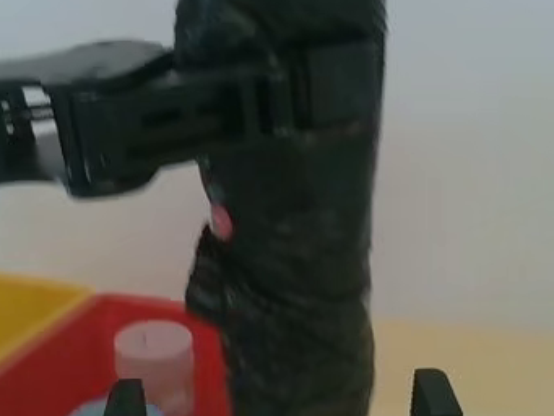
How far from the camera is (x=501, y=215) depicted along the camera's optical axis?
1.570 feet

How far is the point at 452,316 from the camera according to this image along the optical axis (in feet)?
1.66

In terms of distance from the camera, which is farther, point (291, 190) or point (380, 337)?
point (380, 337)

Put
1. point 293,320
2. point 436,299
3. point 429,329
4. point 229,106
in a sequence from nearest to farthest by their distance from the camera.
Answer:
point 229,106 < point 293,320 < point 429,329 < point 436,299

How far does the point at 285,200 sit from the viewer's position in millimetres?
168

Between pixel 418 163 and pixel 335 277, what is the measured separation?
1.060ft

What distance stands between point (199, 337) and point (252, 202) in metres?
0.31

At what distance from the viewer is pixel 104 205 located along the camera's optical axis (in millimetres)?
550

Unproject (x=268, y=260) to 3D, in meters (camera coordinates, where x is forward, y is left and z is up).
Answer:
(0.173, 0.002, -0.014)

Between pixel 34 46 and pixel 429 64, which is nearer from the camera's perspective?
pixel 429 64

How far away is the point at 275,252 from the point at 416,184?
33.2 centimetres

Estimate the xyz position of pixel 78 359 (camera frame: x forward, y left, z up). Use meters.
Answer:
(0.453, 0.144, -0.110)

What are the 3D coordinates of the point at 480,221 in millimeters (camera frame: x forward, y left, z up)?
(483, -150, -11)

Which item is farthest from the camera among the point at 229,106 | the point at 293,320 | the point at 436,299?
the point at 436,299

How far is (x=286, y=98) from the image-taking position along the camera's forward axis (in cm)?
15.8

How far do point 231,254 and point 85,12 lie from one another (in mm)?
401

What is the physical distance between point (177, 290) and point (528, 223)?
28.7 centimetres

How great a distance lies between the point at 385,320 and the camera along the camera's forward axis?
1.476 feet

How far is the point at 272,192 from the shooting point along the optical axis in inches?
6.57

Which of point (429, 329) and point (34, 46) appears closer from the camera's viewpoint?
point (429, 329)

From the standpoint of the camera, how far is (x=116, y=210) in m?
0.55

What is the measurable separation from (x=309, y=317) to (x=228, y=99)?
0.209ft

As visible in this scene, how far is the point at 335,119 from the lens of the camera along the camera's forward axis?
162 millimetres
